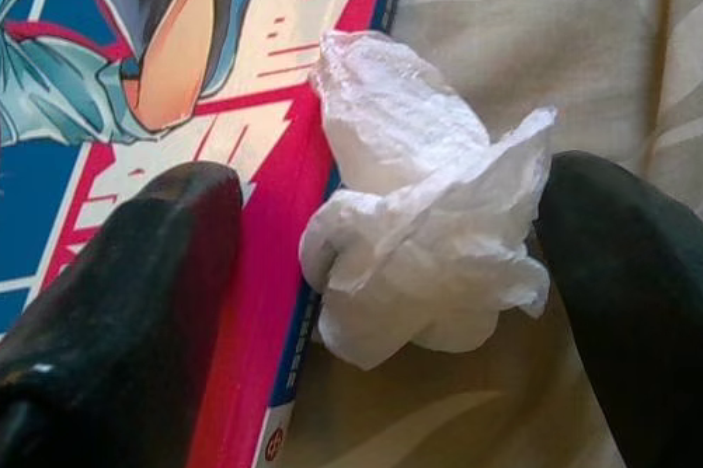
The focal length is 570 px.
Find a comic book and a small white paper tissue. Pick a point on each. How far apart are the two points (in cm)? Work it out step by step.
Comic book: pixel (138, 6), depth ≈ 11.9 cm
Small white paper tissue: pixel (416, 255), depth ≈ 8.1 cm
Difference across the image ≈ 7.4 cm
Depth difference = 11.9 − 8.1 = 3.8 cm
Straight-line distance = √(difference across the image² + depth difference²) = √(7.4² + 3.8²) = 8.3 cm
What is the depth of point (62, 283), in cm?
6.1
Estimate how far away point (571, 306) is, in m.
0.087
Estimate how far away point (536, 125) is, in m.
0.085
